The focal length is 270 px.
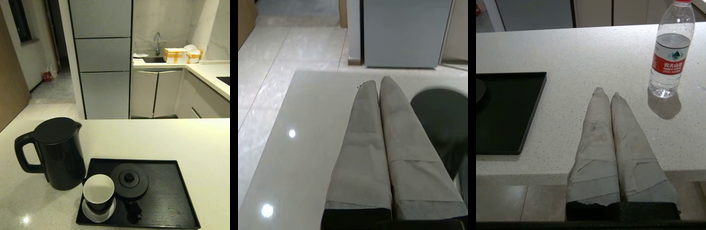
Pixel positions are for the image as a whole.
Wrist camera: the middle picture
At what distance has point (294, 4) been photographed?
293.3 cm

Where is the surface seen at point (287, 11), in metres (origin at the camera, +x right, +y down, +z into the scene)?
(-0.699, -1.099, 2.836)

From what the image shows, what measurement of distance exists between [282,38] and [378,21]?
1022 mm

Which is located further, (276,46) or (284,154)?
(276,46)

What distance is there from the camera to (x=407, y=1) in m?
1.806

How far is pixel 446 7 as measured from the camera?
1816mm

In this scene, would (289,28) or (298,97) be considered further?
(289,28)

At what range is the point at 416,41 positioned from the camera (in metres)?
2.046

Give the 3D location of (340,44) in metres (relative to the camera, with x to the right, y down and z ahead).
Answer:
(-0.115, -0.631, 2.421)

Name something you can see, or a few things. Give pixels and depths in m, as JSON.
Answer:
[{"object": "kettle", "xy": [447, 117], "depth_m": 0.489}]

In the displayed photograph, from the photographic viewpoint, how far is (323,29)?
8.480 ft

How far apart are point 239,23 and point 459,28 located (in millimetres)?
1842

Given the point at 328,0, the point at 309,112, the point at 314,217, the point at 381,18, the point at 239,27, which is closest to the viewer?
the point at 314,217

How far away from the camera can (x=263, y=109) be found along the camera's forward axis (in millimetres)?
1913

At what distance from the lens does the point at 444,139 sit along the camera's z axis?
46.2cm

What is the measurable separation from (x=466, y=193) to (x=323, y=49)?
1.986 m

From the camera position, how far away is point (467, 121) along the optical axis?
0.482 meters

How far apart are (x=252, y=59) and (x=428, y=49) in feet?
4.819
